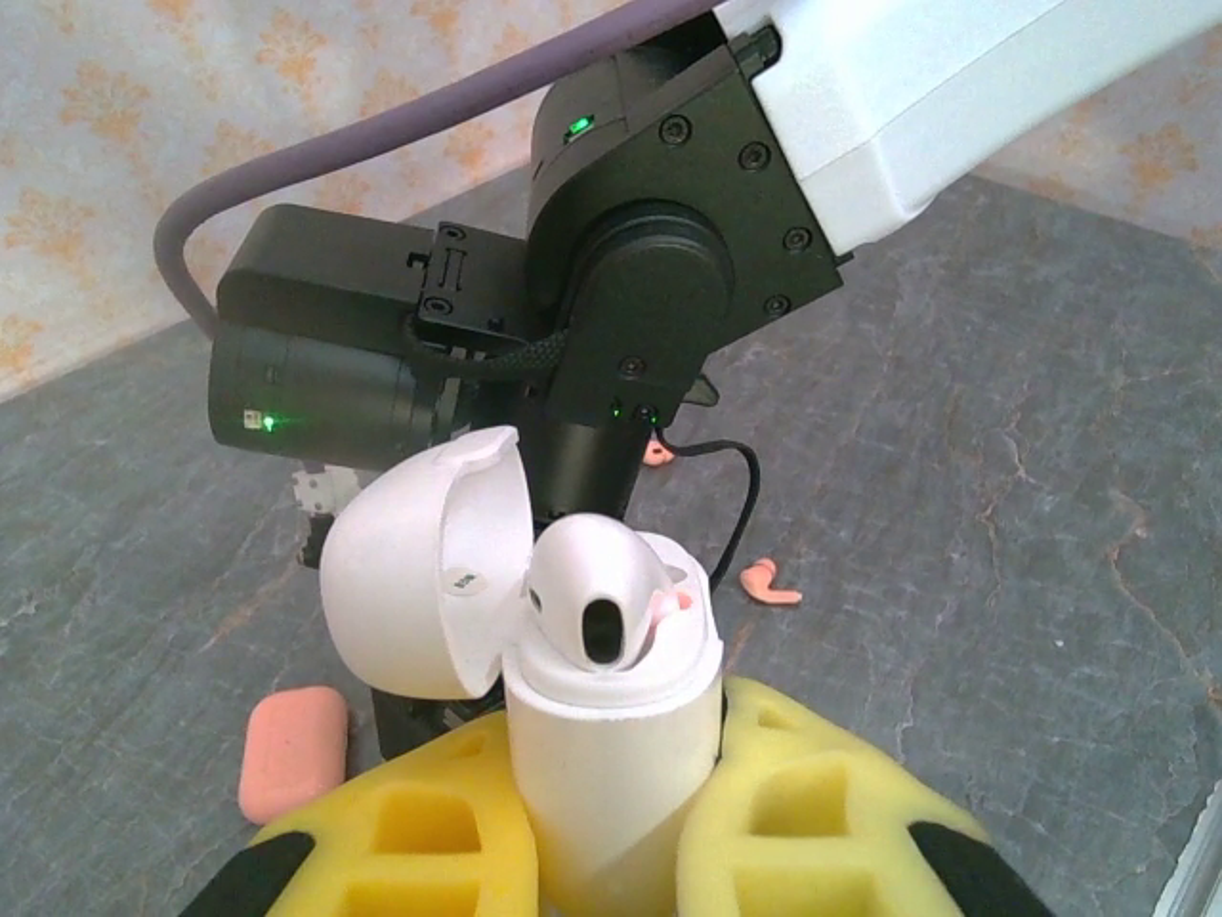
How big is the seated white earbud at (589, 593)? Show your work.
Physical size ≈ 1.3 cm
Endpoints: (560, 653), (624, 526)
Size in the image = √((624 − 560)² + (653 − 526)²) = 142 px
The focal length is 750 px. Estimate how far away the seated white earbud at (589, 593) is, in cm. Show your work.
Depth = focal length × physical size ÷ size in the image = 750 × 1.3 ÷ 142 = 6.9 cm
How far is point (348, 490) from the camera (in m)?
0.29
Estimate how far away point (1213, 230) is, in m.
0.64
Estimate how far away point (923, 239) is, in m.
0.63
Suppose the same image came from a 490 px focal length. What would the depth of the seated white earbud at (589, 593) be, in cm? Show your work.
Depth = focal length × physical size ÷ size in the image = 490 × 1.3 ÷ 142 = 4.5 cm
